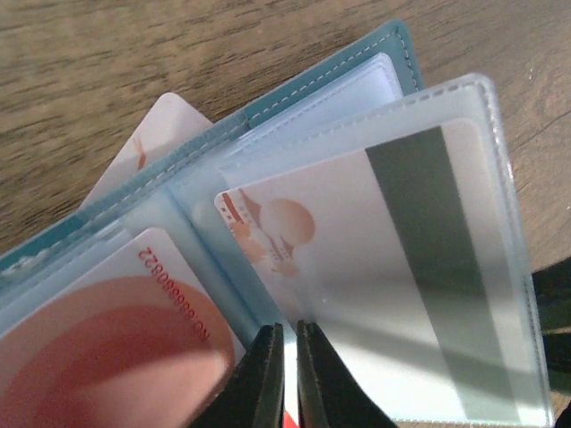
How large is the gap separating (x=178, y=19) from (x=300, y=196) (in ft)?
0.164

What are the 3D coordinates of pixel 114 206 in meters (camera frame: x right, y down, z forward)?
(-0.037, -0.002, 0.075)

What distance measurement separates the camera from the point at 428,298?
0.254 ft

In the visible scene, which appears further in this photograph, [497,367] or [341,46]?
[341,46]

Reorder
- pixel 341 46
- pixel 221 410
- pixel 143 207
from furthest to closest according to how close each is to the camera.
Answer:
pixel 341 46 > pixel 143 207 > pixel 221 410

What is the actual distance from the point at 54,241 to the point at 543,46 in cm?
20.2

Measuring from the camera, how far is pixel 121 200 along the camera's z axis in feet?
0.250

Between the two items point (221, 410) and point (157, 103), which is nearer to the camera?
point (221, 410)

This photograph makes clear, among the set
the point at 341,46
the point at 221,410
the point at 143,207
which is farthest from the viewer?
the point at 341,46

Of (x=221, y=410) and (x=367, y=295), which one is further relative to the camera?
(x=367, y=295)

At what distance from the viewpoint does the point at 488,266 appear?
0.068 m

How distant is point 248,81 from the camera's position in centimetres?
9.1

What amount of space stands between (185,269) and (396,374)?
0.066 m

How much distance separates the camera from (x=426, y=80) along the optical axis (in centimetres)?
12.3

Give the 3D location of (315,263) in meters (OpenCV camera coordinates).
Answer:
(0.007, 0.012, 0.083)

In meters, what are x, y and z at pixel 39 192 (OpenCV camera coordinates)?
(-0.050, -0.005, 0.072)

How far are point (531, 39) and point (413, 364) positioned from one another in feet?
0.491

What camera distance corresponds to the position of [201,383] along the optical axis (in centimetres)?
8.0

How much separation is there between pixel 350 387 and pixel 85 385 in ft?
0.164

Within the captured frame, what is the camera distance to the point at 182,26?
3.19 inches

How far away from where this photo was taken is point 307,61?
9.8cm

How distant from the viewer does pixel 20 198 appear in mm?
70
